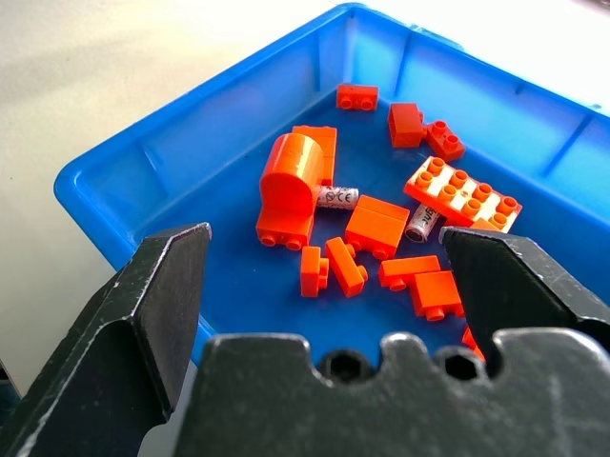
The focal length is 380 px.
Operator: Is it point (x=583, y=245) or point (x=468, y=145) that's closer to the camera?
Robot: point (x=583, y=245)
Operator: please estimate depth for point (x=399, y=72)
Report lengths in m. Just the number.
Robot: 0.264
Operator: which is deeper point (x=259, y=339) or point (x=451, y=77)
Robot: point (x=451, y=77)
